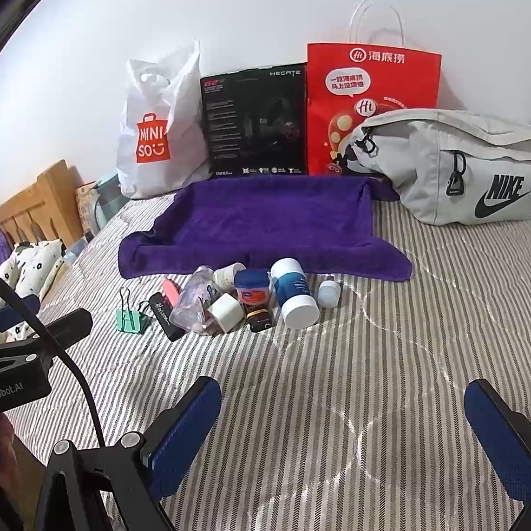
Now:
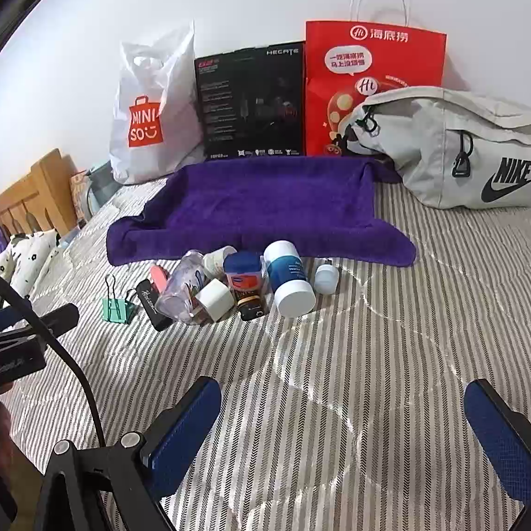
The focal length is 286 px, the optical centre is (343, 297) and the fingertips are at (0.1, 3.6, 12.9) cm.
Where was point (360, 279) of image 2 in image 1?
[360, 294]
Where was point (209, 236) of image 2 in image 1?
[216, 252]
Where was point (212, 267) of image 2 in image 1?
[222, 282]
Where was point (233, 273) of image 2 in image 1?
[242, 288]
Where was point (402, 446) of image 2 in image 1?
[399, 445]
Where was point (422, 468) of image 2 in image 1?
[418, 464]
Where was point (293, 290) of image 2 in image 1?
[299, 304]
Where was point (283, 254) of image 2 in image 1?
[288, 270]
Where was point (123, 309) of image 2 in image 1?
[137, 320]
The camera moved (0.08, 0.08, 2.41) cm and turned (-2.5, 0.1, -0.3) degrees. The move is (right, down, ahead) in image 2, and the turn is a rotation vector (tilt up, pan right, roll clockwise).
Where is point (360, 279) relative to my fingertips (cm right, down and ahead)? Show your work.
In image 1: (360, 294)
Lens distortion: small
Corrected for the turn = (360, 294) rotated by (2.5, -0.1, 0.3) degrees = (360, 282)
Parallax in y = 282 - 279 = 3 px, too small to triangulate
Depth ≈ 29.8 cm
Right of the camera = (x - centre x) × depth / focal length = (360 - 343) × 29.8 / 286 = 1.8 cm
Down from the camera = (y - centre y) × depth / focal length = (279 - 297) × 29.8 / 286 = -1.9 cm
From the fingertips = (right, down, depth) - fingertips = (1.8, -1.9, 29.8) - (0.1, 3.6, 12.9) = (1.7, -5.5, 16.9) cm
Would the fingertips close on that exact spot? no
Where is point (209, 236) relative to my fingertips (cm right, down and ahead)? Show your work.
In image 1: (216, 252)
Lens distortion: too large to triangulate
Depth ≈ 29.4 cm
Right of the camera ≈ -15.2 cm
Down from the camera ≈ -6.9 cm
From the fingertips = (right, down, depth) - fingertips = (-15.2, -6.9, 29.4) - (0.1, 3.6, 12.9) = (-15.3, -10.5, 16.5) cm
Would the fingertips close on that exact spot? no
